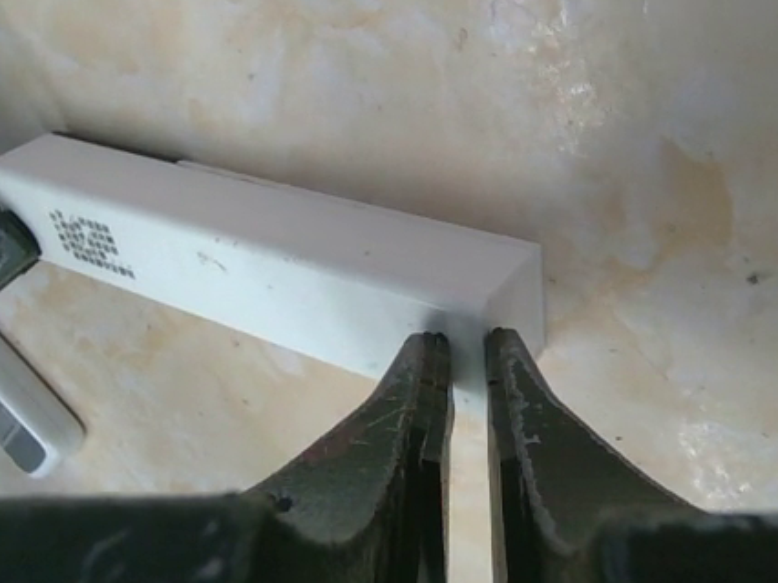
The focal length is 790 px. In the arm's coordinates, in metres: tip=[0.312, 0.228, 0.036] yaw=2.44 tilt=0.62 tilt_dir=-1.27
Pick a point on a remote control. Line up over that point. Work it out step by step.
Remote control: pixel (6, 397)
Spot straight below the gripper: (523, 285)
Error right in the picture ≈ -0.227 m
Error up in the picture ≈ -0.130 m
Picture right, in the arm's axes = (cos(yaw), sin(yaw)) = (cos(2.44), sin(2.44)) = (-0.764, 0.645)
Picture up, in the arm's axes = (-sin(yaw), cos(yaw)) = (-0.645, -0.764)
Move = error right * picture right + error up * picture up = -0.227 * (-0.764, 0.645) + (-0.130) * (-0.645, -0.764) = (0.257, -0.047) m
Goal = tip + move = (0.312, 0.228) + (0.257, -0.047) = (0.569, 0.181) m
Distance to move = sqrt(0.257^2 + (-0.047)^2) = 0.261 m
Lined up already (within 0.02 m)? 0.261 >= 0.02, so no
